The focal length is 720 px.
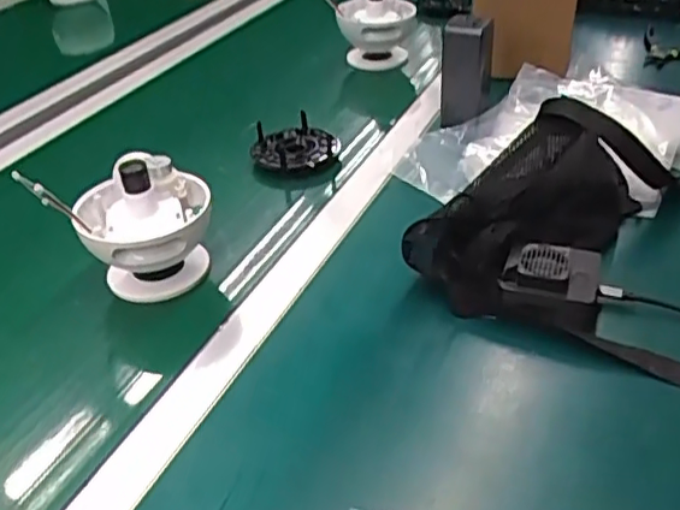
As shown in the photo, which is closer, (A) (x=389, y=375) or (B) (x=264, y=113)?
(A) (x=389, y=375)

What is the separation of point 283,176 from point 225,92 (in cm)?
28.7

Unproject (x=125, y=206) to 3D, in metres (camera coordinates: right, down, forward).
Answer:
(-0.179, -0.041, 0.615)

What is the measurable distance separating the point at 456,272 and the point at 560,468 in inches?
6.93

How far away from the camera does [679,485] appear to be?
18.69 inches

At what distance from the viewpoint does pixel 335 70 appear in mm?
970

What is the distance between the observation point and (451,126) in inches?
31.91

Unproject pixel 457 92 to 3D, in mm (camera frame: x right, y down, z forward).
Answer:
(124, -172, 758)

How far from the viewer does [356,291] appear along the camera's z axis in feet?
2.053

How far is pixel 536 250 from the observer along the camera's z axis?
23.16 inches

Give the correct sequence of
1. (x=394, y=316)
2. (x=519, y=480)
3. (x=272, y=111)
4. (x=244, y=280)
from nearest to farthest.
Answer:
(x=519, y=480)
(x=394, y=316)
(x=244, y=280)
(x=272, y=111)

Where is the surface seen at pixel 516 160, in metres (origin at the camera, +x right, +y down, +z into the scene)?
(0.191, -0.102, 0.776)

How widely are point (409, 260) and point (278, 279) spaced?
0.626 feet

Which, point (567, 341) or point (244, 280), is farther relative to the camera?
point (244, 280)

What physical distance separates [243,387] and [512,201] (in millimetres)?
278

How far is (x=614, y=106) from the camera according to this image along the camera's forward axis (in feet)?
2.681

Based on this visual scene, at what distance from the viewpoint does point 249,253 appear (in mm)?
674

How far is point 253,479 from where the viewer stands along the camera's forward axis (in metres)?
0.488

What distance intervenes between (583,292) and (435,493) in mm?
209

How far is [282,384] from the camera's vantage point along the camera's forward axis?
550mm

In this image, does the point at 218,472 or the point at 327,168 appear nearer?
the point at 218,472

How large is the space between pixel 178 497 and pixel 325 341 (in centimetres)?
17.1

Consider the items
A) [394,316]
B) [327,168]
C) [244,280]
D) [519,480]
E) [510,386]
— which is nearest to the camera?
[519,480]
